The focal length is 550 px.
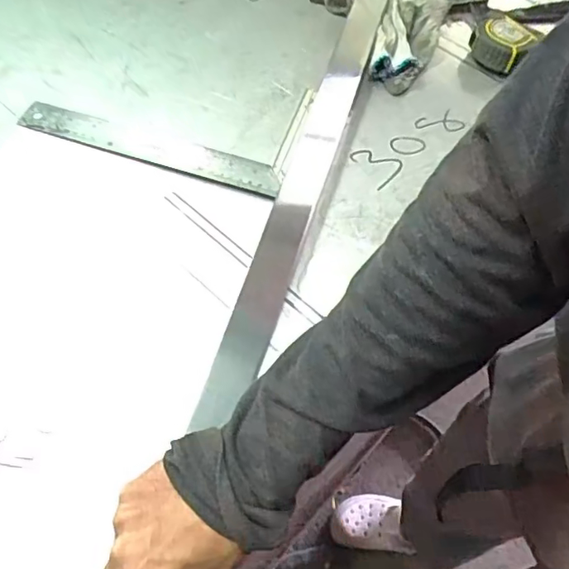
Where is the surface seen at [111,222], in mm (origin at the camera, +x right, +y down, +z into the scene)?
(-185, -66, 582)

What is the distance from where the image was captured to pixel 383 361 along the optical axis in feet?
1.05

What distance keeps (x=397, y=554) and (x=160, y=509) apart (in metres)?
0.92

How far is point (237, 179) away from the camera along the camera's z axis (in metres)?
0.54

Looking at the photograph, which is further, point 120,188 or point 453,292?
point 120,188

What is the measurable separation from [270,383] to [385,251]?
4.50 inches

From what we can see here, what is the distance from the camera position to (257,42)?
0.65 metres

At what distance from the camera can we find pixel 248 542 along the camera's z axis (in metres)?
0.34

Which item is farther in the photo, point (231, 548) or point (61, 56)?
point (61, 56)

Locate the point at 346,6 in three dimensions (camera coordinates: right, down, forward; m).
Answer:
(0.075, -0.338, 0.663)

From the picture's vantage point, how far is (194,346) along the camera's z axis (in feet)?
1.71

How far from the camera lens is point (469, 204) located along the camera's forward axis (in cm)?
29.2

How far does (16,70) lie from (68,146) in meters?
0.13

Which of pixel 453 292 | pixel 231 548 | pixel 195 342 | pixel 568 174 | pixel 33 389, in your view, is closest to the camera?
pixel 568 174

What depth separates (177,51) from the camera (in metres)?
0.63

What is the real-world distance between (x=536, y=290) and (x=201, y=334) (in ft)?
1.01

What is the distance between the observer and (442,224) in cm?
30.0

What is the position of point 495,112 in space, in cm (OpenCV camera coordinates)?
(11.1, -9.0, 28.7)

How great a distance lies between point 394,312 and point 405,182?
10.81 inches

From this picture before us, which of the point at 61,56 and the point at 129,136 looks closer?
the point at 129,136

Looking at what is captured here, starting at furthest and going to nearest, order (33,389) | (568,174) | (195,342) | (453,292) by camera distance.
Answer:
(33,389) → (195,342) → (453,292) → (568,174)

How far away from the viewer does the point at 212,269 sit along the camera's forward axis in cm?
50.1

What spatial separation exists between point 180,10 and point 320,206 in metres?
0.33
